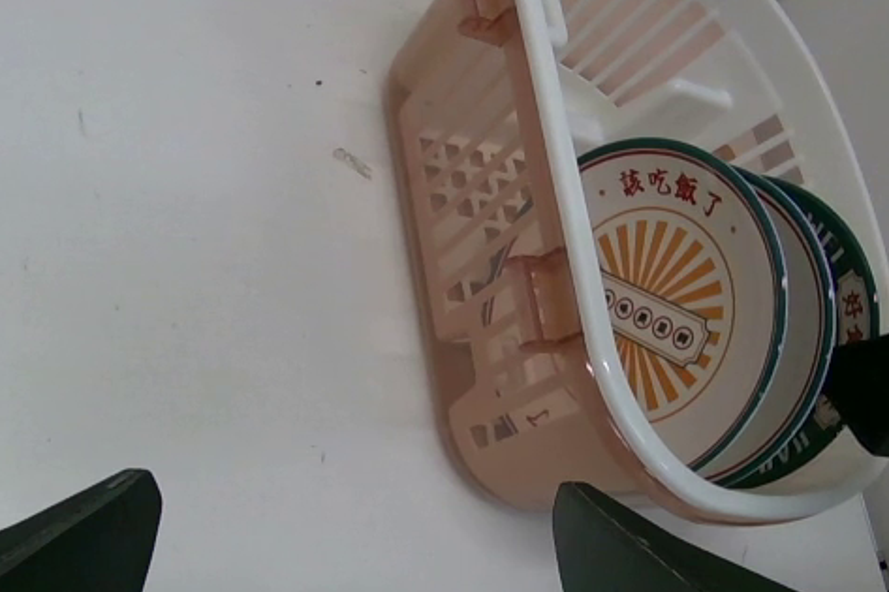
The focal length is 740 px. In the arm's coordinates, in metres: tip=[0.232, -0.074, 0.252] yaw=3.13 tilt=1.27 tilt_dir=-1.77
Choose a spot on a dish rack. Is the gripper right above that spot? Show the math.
Dish rack: pixel (525, 373)
Spot straight below the gripper: (96, 585)
Offset right in the picture ~ 0.180 m
Offset up in the picture ~ 0.111 m
Picture right, in the arm's axes = (cos(yaw), sin(yaw)) = (cos(3.13), sin(3.13)) = (-1.000, 0.012)
Picture up, in the arm's axes = (-sin(yaw), cos(yaw)) = (-0.012, -1.000)
Move = offset right * picture right + offset up * picture up = 0.180 * (-1.000, 0.012) + 0.111 * (-0.012, -1.000) = (-0.181, -0.109) m
New position = tip + move = (0.232, -0.074) + (-0.181, -0.109) = (0.051, -0.183) m
Distance to move = sqrt((-0.181)**2 + (-0.109)**2) = 0.211 m
Lined up (within 0.02 m)? 0.211 >= 0.02, so no
